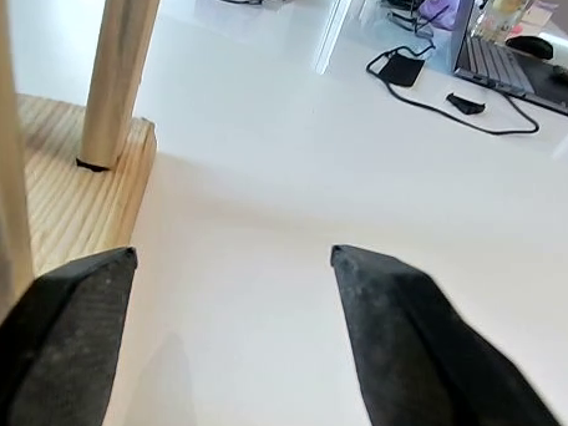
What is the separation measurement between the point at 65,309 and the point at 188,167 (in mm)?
188

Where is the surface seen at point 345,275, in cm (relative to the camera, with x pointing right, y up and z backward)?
(1.5, -1.6, -9.6)

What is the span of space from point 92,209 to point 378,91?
0.341 meters

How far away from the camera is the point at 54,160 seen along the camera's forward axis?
0.630 feet

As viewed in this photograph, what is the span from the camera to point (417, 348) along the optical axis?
64mm

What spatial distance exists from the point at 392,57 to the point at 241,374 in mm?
481

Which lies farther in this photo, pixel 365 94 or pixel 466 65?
pixel 466 65

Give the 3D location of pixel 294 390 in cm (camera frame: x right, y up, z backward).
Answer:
(0.4, -7.2, -15.1)

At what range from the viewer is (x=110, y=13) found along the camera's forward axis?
157mm

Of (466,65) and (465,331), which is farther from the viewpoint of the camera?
(466,65)

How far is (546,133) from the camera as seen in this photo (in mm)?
455

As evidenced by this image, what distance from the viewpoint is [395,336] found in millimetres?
70

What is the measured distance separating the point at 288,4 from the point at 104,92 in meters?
0.523

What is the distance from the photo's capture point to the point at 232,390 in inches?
5.65

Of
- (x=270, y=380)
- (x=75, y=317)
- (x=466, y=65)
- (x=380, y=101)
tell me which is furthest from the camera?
(x=466, y=65)

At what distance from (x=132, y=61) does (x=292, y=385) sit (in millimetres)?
158

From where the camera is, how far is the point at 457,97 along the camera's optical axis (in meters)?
0.453

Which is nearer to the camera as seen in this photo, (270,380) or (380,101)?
(270,380)

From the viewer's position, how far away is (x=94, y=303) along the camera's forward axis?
0.233 feet

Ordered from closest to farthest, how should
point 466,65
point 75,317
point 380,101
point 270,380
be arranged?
point 75,317 < point 270,380 < point 380,101 < point 466,65

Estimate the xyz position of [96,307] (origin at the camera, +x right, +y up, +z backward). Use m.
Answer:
(-0.038, -0.019, -0.072)

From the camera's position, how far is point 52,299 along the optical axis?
6.2 centimetres

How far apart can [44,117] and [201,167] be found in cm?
9.6
